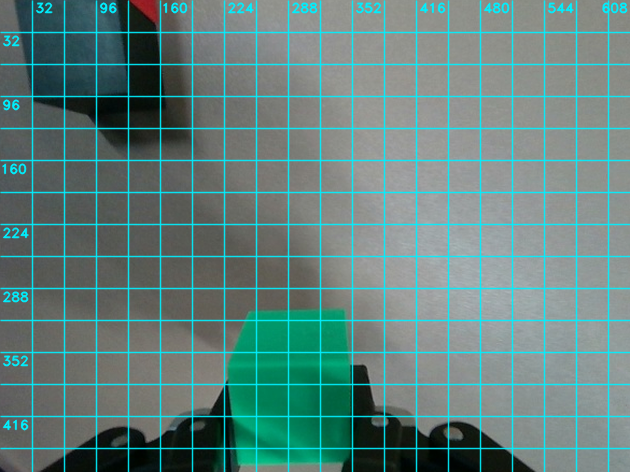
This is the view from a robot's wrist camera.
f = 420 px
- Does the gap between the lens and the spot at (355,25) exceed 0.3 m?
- nope
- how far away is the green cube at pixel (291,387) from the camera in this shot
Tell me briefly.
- 0.121 m, roughly.
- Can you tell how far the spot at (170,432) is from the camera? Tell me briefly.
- Its depth is about 0.121 m.
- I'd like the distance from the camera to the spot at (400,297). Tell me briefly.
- Looks like 0.190 m.
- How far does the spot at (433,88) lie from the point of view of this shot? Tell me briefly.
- Roughly 0.177 m from the viewpoint.
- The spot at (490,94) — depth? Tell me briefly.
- Somewhere near 0.176 m.
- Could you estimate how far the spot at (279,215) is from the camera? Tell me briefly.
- 0.186 m or so.
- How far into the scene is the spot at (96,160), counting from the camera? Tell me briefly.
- Roughly 0.185 m from the viewpoint.
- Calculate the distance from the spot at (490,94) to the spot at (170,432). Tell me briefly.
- About 0.176 m, straight-line.
